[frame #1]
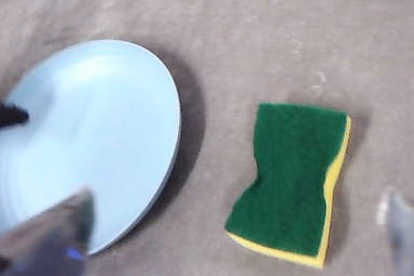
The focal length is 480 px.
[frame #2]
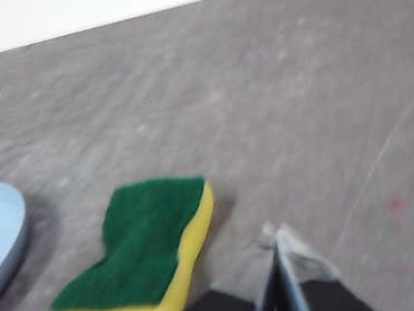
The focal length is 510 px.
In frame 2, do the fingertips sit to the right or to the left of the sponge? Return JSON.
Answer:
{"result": "right"}
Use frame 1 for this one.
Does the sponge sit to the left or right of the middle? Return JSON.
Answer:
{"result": "right"}
